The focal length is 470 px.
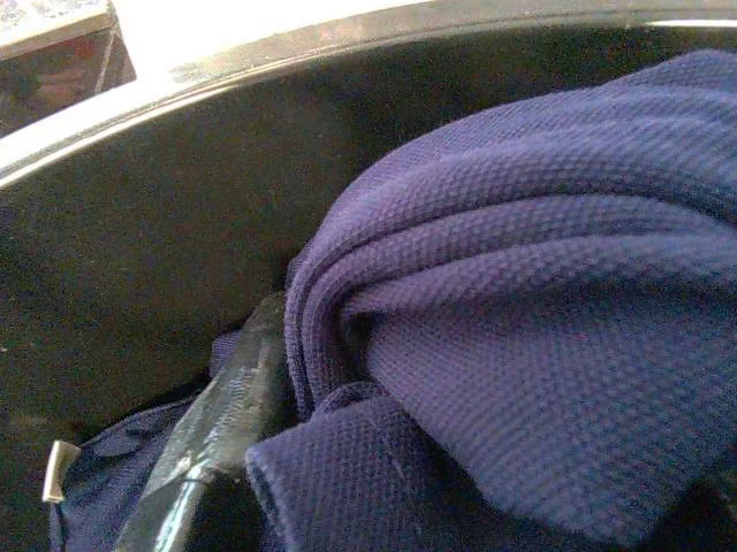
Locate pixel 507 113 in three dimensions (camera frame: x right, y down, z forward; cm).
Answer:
(1.9, -2.3, 6.6)

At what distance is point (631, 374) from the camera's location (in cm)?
4.9

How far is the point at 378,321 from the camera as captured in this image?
0.060m

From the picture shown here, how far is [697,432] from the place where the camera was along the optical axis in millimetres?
47

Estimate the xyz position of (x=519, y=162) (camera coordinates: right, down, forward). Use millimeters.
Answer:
(16, -13, 52)

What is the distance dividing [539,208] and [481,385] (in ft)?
0.067

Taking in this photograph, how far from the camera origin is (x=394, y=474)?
0.174 ft

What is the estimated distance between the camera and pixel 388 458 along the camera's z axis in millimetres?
53

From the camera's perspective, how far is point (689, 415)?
1.86 inches

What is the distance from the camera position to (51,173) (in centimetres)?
8.0

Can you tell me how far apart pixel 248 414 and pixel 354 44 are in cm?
5.8

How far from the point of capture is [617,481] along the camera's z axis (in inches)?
1.87

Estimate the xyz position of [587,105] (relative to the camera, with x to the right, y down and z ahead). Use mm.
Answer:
(28, -23, 62)

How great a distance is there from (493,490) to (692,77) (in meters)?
0.059

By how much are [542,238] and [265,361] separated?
0.043 meters

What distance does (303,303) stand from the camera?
0.202 feet

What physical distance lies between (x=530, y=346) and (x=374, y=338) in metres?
0.019

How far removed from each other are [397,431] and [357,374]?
0.011 metres
